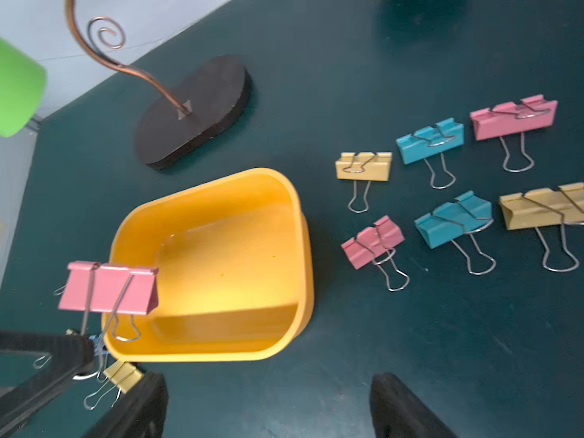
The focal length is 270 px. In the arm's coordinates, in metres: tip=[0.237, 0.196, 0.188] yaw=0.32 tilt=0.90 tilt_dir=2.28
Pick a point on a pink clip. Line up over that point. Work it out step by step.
Pink clip: at (111, 275)
Going straight down, the gripper lands at: (349, 361)
Gap right in the picture ~ -0.100 m
Gap up in the picture ~ 0.048 m
Picture right, in the arm's axes = (cos(yaw), sin(yaw)) = (cos(0.32), sin(0.32)) = (0.949, 0.315)
Picture up, in the arm's axes = (-sin(yaw), cos(yaw)) = (-0.315, 0.949)
Move = gap right * picture right + gap up * picture up = -0.100 * (0.949, 0.315) + 0.048 * (-0.315, 0.949) = (-0.110, 0.014) m
New position = tip + move = (0.237, 0.196) + (-0.110, 0.014) = (0.127, 0.210) m
Distance to move = sqrt((-0.110)**2 + 0.014**2) = 0.111 m
Lined up already (within 0.02 m)? 0.111 >= 0.02, so no
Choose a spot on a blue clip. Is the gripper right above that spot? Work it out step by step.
Blue clip: at (430, 146)
Going straight down, the gripper lands at: (349, 361)
Gap right in the picture ~ 0.092 m
Gap up in the picture ~ 0.166 m
Picture right, in the arm's axes = (cos(yaw), sin(yaw)) = (cos(0.32), sin(0.32)) = (0.949, 0.315)
Picture up, in the arm's axes = (-sin(yaw), cos(yaw)) = (-0.315, 0.949)
Move = gap right * picture right + gap up * picture up = 0.092 * (0.949, 0.315) + 0.166 * (-0.315, 0.949) = (0.035, 0.187) m
New position = tip + move = (0.237, 0.196) + (0.035, 0.187) = (0.272, 0.383) m
Distance to move = sqrt(0.035**2 + 0.187**2) = 0.190 m
Lined up (within 0.02 m)? 0.190 >= 0.02, so no
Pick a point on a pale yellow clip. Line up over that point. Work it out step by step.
Pale yellow clip: at (524, 213)
Going straight down, the gripper lands at: (349, 361)
Gap right in the picture ~ 0.146 m
Gap up in the picture ~ 0.104 m
Picture right, in the arm's axes = (cos(yaw), sin(yaw)) = (cos(0.32), sin(0.32)) = (0.949, 0.315)
Picture up, in the arm's axes = (-sin(yaw), cos(yaw)) = (-0.315, 0.949)
Move = gap right * picture right + gap up * picture up = 0.146 * (0.949, 0.315) + 0.104 * (-0.315, 0.949) = (0.106, 0.145) m
New position = tip + move = (0.237, 0.196) + (0.106, 0.145) = (0.343, 0.341) m
Distance to move = sqrt(0.106**2 + 0.145**2) = 0.180 m
Lined up already (within 0.02 m)? 0.180 >= 0.02, so no
